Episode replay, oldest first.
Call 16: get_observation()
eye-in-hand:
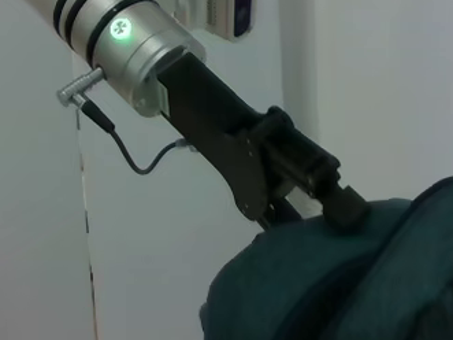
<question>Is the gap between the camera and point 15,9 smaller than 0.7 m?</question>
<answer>No.</answer>
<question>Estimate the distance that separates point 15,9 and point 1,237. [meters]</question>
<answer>0.43</answer>
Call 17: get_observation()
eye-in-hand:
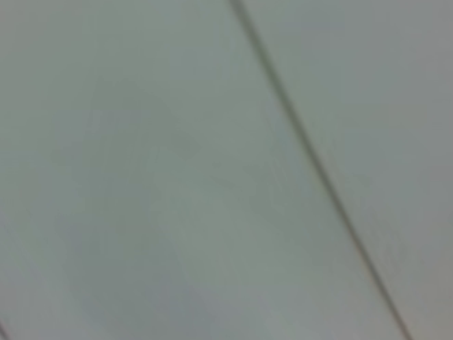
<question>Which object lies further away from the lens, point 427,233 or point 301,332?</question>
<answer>point 301,332</answer>
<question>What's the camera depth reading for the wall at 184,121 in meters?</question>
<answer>0.46</answer>
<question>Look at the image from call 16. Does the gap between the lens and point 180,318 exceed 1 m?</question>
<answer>Yes.</answer>
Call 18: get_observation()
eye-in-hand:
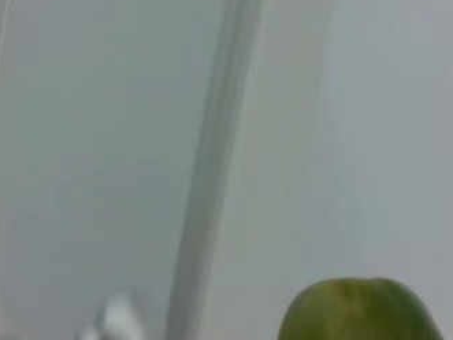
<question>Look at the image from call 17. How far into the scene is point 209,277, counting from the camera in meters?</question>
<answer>0.51</answer>
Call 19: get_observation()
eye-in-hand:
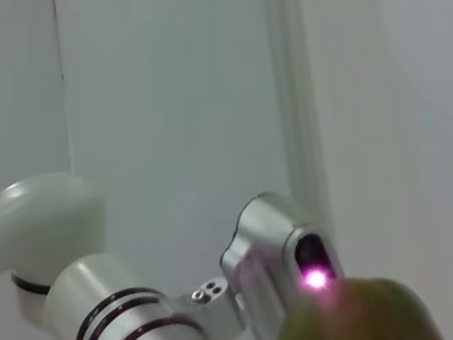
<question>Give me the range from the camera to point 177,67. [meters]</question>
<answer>1.41</answer>
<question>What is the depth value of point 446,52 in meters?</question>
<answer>0.84</answer>
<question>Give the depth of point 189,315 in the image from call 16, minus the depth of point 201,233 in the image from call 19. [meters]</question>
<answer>0.22</answer>
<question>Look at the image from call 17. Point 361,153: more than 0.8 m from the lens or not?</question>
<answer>No.</answer>
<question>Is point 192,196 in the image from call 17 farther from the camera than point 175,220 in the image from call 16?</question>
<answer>No.</answer>
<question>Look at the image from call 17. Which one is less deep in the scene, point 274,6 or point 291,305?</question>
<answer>point 274,6</answer>
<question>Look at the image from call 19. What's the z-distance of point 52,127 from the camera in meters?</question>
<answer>1.42</answer>
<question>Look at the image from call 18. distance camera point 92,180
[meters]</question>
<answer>0.99</answer>
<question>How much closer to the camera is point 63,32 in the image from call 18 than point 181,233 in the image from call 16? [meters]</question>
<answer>0.62</answer>
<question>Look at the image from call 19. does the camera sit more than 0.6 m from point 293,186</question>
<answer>Yes.</answer>
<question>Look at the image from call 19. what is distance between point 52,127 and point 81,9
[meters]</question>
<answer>0.21</answer>
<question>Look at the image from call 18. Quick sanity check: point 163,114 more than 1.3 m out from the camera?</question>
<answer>No.</answer>
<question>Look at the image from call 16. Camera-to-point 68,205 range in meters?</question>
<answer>1.56</answer>
